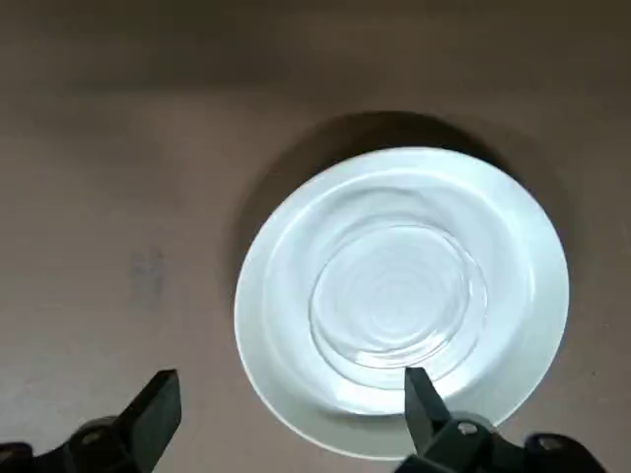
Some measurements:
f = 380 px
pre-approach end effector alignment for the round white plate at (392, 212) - 5.0 cm right and 6.2 cm up
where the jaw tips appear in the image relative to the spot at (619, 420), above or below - above
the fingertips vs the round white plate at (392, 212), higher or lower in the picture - lower
